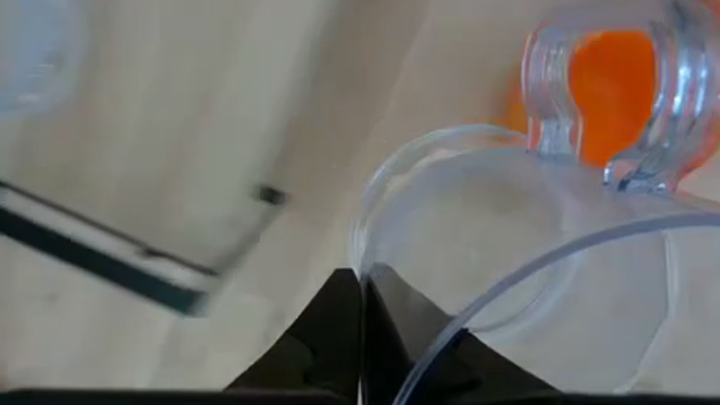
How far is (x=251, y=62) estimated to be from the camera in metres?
0.347

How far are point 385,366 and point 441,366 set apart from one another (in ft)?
0.066

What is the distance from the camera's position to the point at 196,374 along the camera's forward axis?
37.6 centimetres

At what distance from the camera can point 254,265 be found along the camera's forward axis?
1.199ft

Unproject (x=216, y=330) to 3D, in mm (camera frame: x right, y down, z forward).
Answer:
(-107, 95, 372)

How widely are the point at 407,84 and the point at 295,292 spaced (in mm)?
166

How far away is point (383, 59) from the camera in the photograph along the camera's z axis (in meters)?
0.346

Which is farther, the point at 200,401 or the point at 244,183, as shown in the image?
the point at 244,183

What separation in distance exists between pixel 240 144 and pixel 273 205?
4.9cm

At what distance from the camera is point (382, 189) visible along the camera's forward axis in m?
0.357

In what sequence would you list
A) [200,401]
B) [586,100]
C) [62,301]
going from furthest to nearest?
[62,301] > [586,100] > [200,401]

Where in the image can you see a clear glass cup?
(523,286)

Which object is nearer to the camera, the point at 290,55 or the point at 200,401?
the point at 200,401

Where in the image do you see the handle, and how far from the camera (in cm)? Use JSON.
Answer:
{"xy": [626, 120], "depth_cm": 27.1}

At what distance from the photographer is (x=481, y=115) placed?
351mm

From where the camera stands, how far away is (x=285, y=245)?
363mm

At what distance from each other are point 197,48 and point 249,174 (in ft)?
0.310

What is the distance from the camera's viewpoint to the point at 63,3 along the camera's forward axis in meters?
0.344

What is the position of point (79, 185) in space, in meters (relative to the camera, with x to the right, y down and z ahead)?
(-0.207, -0.013, 0.358)
